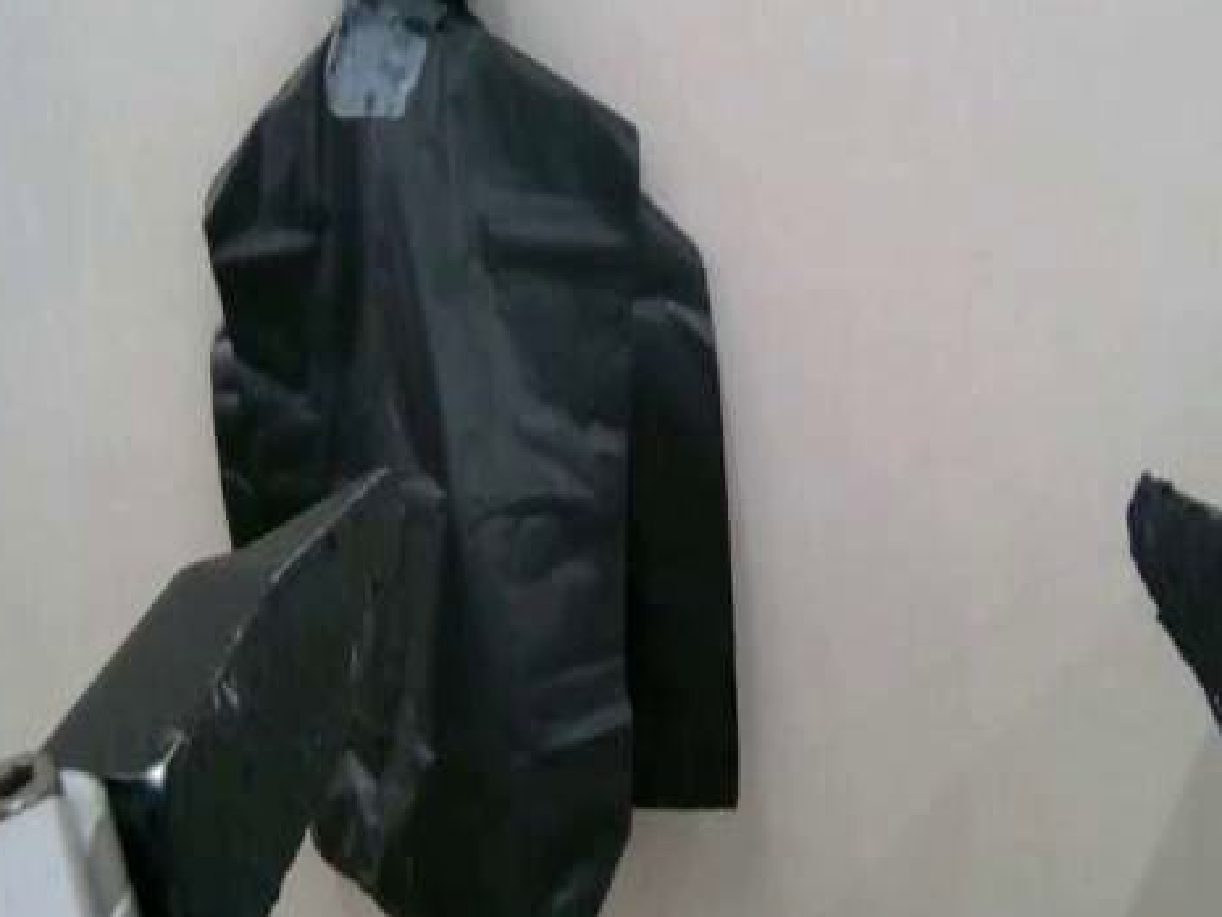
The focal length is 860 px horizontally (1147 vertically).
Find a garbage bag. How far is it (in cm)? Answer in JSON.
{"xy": [463, 306], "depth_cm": 42.9}
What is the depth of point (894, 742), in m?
0.545
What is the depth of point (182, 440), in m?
0.550
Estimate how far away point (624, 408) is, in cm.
48.0
